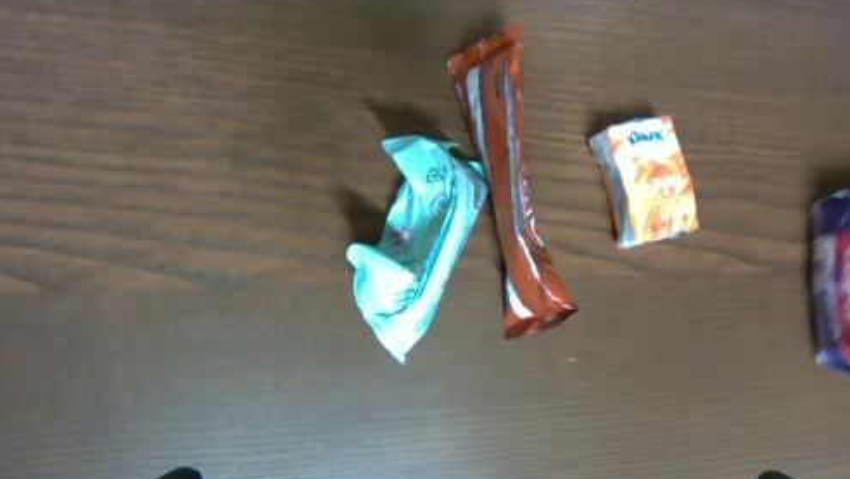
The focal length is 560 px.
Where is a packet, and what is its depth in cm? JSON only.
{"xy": [486, 68], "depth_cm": 31.5}
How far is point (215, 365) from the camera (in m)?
0.302
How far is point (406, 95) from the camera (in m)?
0.333
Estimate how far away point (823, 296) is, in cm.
39.6
